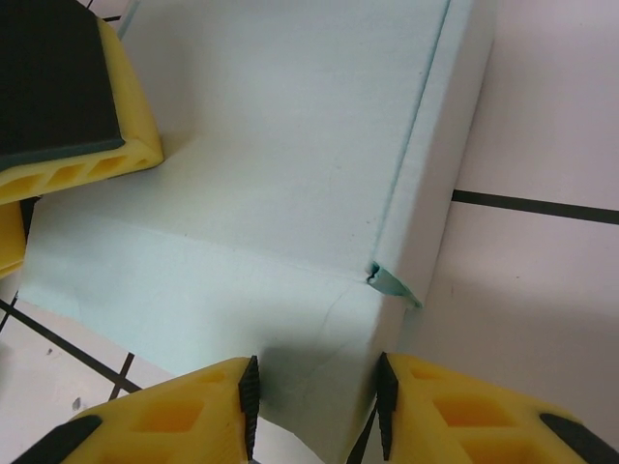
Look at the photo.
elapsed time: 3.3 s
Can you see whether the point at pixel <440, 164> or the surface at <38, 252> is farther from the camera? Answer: the surface at <38, 252>
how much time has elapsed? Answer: 3.3 seconds
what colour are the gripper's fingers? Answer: they're yellow with black parts.
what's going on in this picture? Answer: a gripper's jaws are at the edge of a pale sheet of folded material lying on a tiled floor, with another yellow and black piece at the upper left.
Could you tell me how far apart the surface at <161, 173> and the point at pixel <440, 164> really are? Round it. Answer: 9 cm
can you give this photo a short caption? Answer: a gripper reaching for a pale folded sheet on tiles.
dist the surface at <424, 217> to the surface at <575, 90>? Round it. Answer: 7 cm
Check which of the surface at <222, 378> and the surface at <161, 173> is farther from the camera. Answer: the surface at <161, 173>
